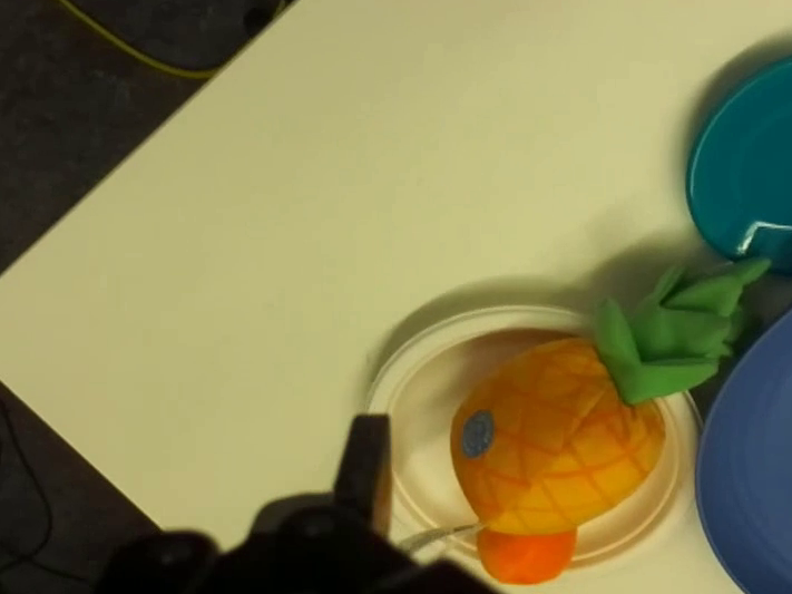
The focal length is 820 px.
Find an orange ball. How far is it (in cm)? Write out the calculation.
Pixel: (527, 558)
Edges: (480, 557), (572, 557)
Size in the image = 572 - 480 = 92 px
Actual size ~ 4.8 cm
Distance = focal length * actual size / size in the image = 820 * 4.8 / 92 = 42.8 cm
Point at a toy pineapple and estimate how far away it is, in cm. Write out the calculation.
Pixel: (557, 425)
Edges: (546, 343), (662, 447)
Size in the image = sqrt((662 - 546)**2 + (447 - 343)**2) = 156 px
Actual size ~ 6.8 cm
Distance = focal length * actual size / size in the image = 820 * 6.8 / 156 = 35.7 cm
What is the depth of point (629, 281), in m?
0.39
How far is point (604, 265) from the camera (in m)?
0.38
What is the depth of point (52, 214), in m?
1.41
